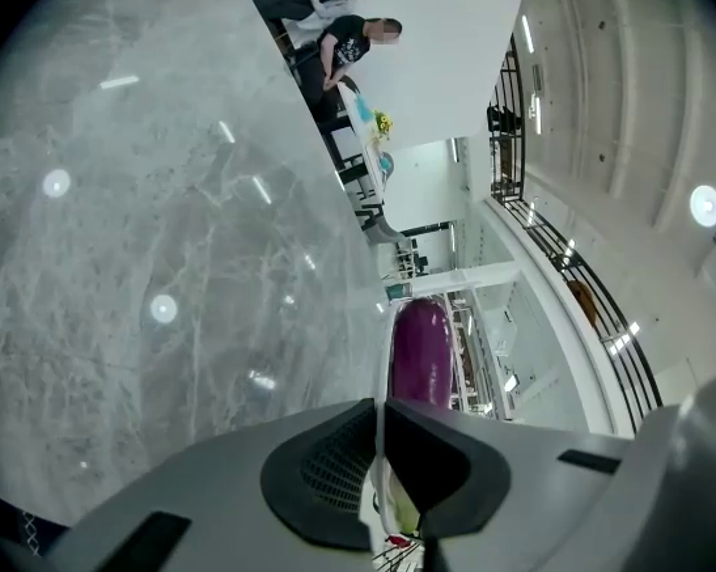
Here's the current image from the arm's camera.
(1) What is the distance between the camera and the spot at pixel column 447, row 301?
Solution: 2.68 meters.
(2) Next: the spot at pixel column 231, row 187 or the spot at pixel column 516, row 377, which is closer to the camera?
Solution: The spot at pixel column 231, row 187.
(3) does the spot at pixel column 513, row 224 sit further than 5.6 meters away from the lens
Solution: No.
(4) depth from camera for the spot at pixel column 237, row 380
Solution: 0.16 meters.
(5) Which is farther away in this picture, the spot at pixel column 474, row 308 or the spot at pixel column 546, row 308?
Solution: The spot at pixel column 474, row 308.
(6) If you stretched a string from the spot at pixel column 516, row 377 straight to the spot at pixel column 513, row 224, how long would it be?
Solution: 2.89 meters.
